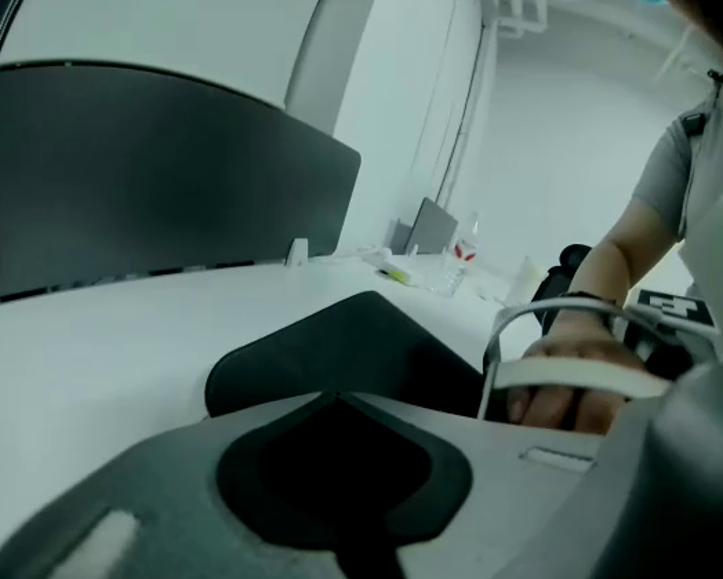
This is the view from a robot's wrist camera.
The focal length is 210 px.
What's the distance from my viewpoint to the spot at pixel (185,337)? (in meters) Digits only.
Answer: 0.156
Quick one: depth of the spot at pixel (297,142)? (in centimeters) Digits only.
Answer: 27.0
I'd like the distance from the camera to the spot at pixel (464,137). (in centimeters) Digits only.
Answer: 110.6
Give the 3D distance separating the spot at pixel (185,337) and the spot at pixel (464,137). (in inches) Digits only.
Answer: 63.7
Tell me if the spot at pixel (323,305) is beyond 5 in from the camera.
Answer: Yep
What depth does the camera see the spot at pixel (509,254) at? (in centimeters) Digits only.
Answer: 136.9
